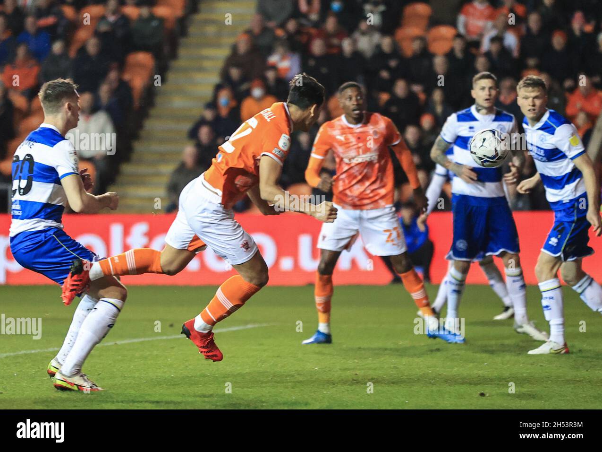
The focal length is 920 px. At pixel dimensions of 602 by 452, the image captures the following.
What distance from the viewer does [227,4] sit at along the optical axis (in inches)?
752

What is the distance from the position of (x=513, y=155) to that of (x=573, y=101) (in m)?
6.60

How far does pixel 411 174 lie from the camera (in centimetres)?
835

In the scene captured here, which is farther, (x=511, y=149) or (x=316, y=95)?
(x=511, y=149)

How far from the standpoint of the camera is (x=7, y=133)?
16.0 metres

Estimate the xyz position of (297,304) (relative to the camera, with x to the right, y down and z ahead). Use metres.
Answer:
(-0.05, 0.97, 11.41)

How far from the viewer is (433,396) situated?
19.1 feet

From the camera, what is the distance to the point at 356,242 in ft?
42.1

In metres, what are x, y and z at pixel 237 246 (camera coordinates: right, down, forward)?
(-0.44, 0.14, 6.34)

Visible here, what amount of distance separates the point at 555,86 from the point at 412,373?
8.64m

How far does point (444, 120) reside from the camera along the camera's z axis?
14034 millimetres

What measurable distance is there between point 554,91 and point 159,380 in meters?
9.54

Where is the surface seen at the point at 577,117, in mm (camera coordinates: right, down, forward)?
(4178, -1629, 13849)

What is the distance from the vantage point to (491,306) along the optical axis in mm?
11026

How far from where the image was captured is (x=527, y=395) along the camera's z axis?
5.84 meters

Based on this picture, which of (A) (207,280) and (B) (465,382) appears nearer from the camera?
(B) (465,382)

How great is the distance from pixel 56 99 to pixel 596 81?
426 inches

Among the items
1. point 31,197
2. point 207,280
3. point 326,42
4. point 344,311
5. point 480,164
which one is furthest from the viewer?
point 326,42

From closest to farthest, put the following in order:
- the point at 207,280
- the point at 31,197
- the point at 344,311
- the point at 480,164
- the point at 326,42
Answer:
the point at 31,197, the point at 480,164, the point at 344,311, the point at 207,280, the point at 326,42

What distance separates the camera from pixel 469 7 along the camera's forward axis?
15.9m

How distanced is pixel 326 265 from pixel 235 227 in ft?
6.80

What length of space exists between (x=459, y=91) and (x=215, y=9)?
684cm
